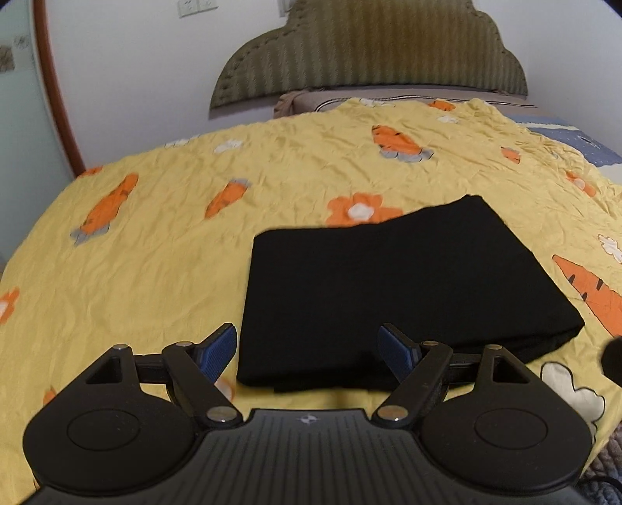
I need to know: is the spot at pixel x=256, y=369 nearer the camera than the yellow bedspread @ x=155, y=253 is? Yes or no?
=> Yes.
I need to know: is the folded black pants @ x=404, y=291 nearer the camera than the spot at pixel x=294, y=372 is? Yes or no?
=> No.
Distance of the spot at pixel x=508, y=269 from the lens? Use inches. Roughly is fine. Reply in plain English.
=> The distance from the camera to the spot at pixel x=508, y=269 is 10 in.
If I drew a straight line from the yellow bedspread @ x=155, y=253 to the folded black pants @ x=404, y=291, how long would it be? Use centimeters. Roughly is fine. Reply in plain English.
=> A string stretched from the yellow bedspread @ x=155, y=253 to the folded black pants @ x=404, y=291 would measure 30 cm.
